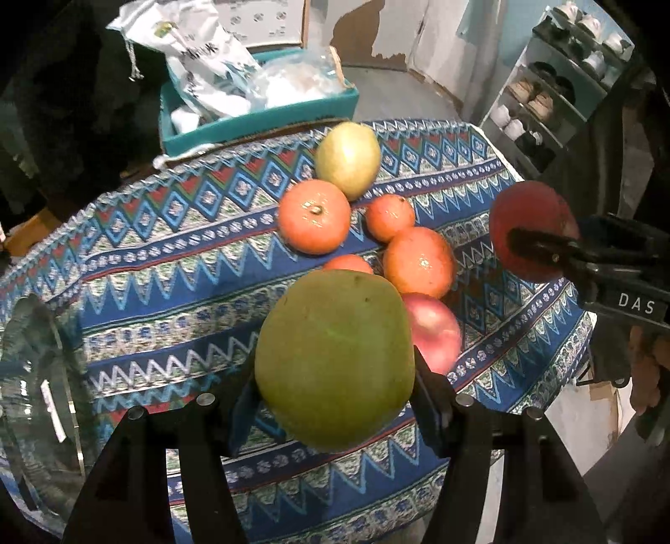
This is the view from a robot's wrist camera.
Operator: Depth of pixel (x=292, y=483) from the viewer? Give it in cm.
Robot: about 14.8 centimeters
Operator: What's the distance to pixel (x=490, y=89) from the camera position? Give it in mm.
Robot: about 833 millimeters
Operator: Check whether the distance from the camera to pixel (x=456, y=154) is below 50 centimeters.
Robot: yes
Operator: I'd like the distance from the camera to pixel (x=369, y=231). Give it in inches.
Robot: about 10.0 inches
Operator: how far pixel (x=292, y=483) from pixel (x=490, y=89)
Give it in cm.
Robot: about 155.5 centimeters
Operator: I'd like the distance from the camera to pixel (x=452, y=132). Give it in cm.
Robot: about 31.7 centimeters
